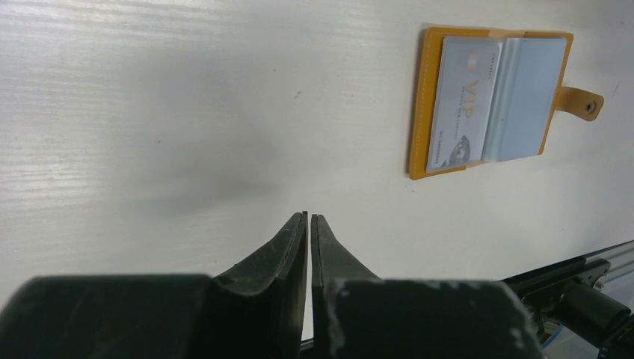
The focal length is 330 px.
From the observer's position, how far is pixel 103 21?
0.140m

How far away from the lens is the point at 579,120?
318mm

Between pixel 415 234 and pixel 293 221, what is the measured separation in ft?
0.563

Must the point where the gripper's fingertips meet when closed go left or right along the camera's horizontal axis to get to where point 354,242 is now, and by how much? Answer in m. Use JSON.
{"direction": "right", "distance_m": 0.030}

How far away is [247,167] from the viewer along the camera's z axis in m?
0.190

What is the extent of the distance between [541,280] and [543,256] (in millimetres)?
33

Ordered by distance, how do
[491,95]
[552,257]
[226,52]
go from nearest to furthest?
[226,52] < [491,95] < [552,257]

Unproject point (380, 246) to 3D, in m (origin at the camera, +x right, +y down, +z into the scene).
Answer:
(0.047, 0.050, 0.259)

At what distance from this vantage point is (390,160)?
0.234 metres

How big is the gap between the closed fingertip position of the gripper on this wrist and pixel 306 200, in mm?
66

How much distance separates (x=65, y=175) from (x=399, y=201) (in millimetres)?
208

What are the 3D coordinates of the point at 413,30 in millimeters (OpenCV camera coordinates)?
(59, -98, 206)

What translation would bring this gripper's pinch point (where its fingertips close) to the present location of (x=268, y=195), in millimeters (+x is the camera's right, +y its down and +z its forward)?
(-28, -9, 52)

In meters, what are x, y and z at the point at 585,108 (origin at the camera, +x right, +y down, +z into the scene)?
(0.219, -0.063, 0.267)

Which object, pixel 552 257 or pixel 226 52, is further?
pixel 552 257

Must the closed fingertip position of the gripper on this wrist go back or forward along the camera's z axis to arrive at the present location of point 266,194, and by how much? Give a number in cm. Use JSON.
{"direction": "forward", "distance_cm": 5.2}

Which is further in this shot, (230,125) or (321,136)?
(321,136)

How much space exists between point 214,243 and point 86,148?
0.275ft

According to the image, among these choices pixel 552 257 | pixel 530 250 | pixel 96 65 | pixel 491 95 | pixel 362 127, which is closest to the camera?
pixel 96 65

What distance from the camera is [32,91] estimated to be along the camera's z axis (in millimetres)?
138

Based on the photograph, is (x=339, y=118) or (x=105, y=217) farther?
(x=339, y=118)

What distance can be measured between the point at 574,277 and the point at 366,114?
16.17 inches

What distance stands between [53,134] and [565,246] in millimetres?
507

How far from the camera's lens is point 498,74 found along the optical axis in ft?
0.787

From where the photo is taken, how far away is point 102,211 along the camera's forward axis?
16.5cm

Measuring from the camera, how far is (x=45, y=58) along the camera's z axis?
0.447 feet

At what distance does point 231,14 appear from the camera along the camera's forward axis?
0.160 metres
